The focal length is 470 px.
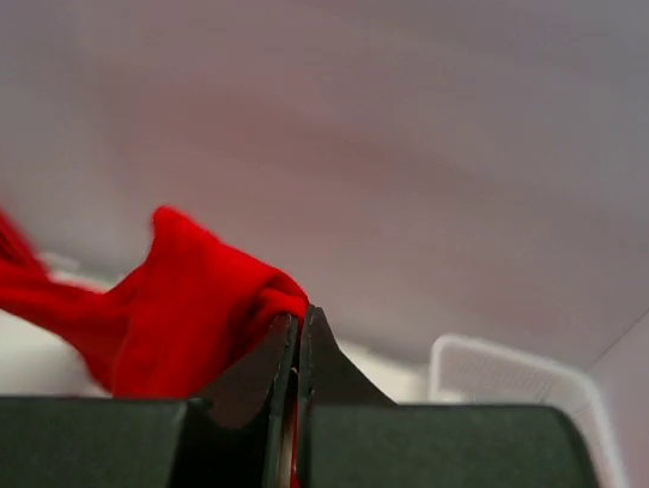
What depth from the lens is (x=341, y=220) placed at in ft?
2.198

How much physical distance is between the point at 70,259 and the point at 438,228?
0.650 metres

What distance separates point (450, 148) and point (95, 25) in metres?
0.450

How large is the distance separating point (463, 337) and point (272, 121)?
0.458 metres

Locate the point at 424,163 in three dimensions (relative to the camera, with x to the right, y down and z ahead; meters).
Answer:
(0.125, -0.100, 0.590)

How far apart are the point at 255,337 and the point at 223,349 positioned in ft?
0.034

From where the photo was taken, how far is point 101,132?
657 mm

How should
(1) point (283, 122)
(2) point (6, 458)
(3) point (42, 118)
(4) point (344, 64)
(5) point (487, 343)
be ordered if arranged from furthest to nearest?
1. (5) point (487, 343)
2. (3) point (42, 118)
3. (1) point (283, 122)
4. (4) point (344, 64)
5. (2) point (6, 458)

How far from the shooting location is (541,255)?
641mm

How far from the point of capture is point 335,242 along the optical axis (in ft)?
2.292

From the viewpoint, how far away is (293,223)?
69.1 centimetres

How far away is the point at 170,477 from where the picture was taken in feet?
0.105

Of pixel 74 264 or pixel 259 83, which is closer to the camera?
pixel 259 83

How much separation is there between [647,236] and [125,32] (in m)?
0.691

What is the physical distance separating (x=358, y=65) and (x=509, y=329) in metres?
0.468

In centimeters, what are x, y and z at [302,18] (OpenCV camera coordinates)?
(-2.4, -24.3, 51.5)

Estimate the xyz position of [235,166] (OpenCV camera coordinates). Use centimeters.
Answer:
(-12.2, -10.6, 64.8)

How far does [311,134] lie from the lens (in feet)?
1.960

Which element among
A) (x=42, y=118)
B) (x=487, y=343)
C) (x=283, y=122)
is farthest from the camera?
(x=487, y=343)

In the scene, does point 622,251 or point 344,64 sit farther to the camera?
point 622,251

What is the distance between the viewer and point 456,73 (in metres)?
0.517

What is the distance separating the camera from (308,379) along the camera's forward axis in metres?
0.087

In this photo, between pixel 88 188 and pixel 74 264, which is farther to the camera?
pixel 74 264
